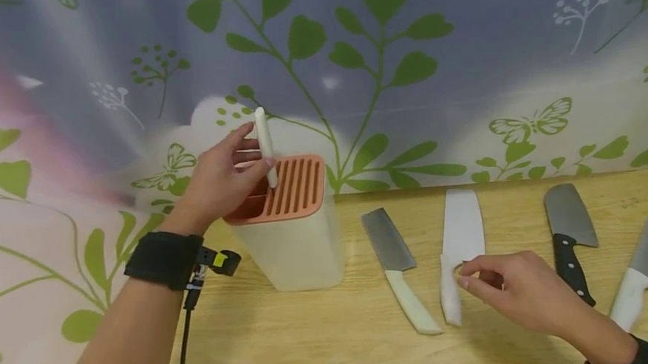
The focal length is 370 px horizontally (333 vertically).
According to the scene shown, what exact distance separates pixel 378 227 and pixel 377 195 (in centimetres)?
9.0

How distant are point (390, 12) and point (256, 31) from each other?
0.17m

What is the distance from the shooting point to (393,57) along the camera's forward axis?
462mm

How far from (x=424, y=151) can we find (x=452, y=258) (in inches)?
7.62

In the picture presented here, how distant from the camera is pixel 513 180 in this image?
0.67 m

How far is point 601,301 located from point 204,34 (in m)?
0.66

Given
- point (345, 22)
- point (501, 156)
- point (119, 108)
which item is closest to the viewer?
point (345, 22)

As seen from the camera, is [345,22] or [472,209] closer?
[345,22]

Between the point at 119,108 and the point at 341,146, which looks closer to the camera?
the point at 119,108

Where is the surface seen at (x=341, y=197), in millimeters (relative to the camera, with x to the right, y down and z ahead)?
(37, 35, 742)

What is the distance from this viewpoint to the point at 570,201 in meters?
0.61

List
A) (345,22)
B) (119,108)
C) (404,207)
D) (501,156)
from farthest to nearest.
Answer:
1. (404,207)
2. (501,156)
3. (119,108)
4. (345,22)

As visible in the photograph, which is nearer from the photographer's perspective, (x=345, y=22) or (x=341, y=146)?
(x=345, y=22)

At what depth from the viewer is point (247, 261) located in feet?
2.14

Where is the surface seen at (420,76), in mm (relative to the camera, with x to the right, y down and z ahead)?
(129, -157, 482)

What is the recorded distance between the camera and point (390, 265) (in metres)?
0.59

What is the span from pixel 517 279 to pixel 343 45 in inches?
14.10

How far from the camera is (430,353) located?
480 mm

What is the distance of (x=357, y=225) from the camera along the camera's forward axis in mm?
673

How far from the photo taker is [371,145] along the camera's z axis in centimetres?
59.4

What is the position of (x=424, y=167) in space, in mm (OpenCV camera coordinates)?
(172, -27, 623)

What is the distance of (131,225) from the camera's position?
63.8 centimetres

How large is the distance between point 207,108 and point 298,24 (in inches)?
9.22
